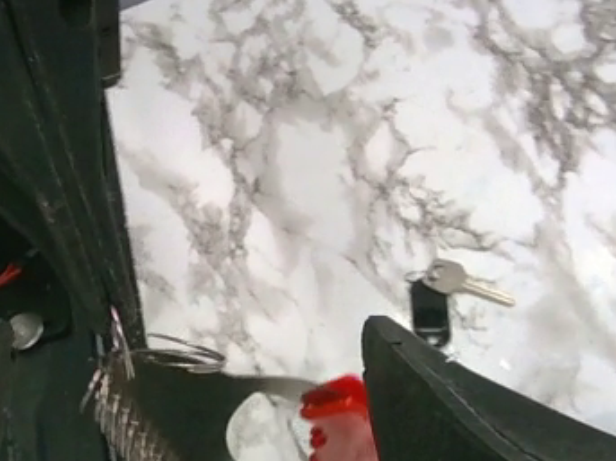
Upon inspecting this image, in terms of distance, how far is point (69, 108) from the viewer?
161 millimetres

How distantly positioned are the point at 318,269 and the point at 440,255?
7.7 centimetres

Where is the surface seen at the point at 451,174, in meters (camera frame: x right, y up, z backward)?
(0.095, 0.037, -0.491)

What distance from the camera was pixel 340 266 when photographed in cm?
46.5

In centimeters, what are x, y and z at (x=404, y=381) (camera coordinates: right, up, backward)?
(1.5, -2.5, -11.7)

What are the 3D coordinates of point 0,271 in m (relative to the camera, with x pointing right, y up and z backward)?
(-0.230, -0.031, -0.505)

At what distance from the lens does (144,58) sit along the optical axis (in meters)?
0.64

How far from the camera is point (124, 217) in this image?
51.9 cm

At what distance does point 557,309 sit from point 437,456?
34.3 centimetres

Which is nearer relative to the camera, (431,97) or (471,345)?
(471,345)

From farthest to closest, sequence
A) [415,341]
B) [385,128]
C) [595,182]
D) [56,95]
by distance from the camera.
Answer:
[385,128] > [595,182] > [56,95] > [415,341]

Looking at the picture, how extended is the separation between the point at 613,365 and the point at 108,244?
1.039 feet

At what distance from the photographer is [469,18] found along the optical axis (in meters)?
0.57

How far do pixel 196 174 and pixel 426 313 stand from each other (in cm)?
20.9

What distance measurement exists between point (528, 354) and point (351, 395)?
22.5cm

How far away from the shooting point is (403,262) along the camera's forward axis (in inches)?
18.06

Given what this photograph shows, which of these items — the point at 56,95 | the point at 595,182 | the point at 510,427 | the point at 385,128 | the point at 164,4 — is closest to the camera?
the point at 510,427

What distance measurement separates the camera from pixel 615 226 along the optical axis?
44.6 cm

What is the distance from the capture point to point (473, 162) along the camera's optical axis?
1.620 ft

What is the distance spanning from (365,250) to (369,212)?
0.03 m

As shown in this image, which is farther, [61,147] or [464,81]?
[464,81]

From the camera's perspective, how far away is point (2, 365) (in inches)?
5.34

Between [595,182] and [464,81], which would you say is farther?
[464,81]
